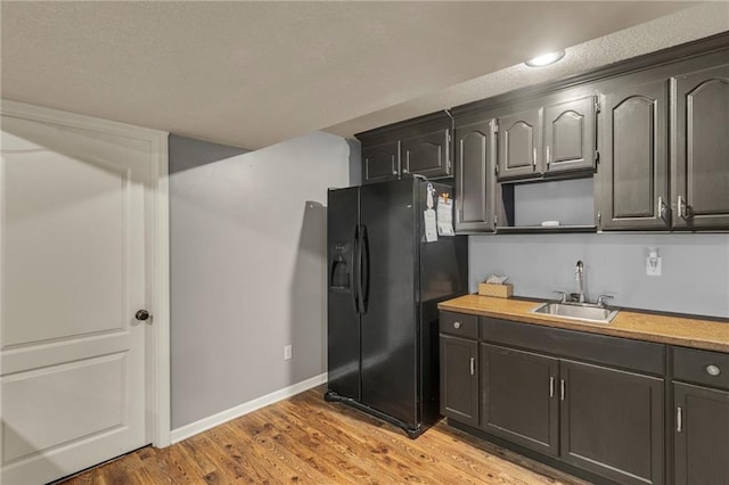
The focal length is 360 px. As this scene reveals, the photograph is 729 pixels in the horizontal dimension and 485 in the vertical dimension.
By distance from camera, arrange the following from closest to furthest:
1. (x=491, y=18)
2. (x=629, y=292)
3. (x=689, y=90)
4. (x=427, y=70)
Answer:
(x=491, y=18), (x=427, y=70), (x=689, y=90), (x=629, y=292)

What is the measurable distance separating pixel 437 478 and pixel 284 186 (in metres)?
2.42

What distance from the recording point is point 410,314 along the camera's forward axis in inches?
101

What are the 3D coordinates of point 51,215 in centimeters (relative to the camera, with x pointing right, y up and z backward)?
(-176, 15, -203)

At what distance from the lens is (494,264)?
3004 millimetres

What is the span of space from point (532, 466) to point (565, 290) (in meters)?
1.19

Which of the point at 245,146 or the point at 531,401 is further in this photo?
the point at 245,146

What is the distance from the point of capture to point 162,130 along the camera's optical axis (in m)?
2.37

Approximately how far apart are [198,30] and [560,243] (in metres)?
2.58

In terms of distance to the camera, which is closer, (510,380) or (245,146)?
(510,380)

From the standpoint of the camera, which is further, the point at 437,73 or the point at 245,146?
the point at 245,146

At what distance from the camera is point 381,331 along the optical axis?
274cm

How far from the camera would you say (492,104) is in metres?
2.62

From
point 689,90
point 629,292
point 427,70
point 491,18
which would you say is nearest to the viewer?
point 491,18

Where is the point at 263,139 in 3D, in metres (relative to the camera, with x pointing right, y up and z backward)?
(-0.72, 0.74, -2.58)

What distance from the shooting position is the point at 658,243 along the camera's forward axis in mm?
2273

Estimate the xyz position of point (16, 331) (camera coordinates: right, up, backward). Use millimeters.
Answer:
(-1856, -477, -1929)

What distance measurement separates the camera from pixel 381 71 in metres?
1.57

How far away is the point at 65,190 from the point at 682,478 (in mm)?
3576

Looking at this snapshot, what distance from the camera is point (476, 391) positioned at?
2.46 metres

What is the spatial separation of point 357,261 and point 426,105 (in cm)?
131

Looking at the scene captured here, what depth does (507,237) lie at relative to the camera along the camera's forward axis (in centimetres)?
294

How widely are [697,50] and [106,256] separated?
3512 millimetres
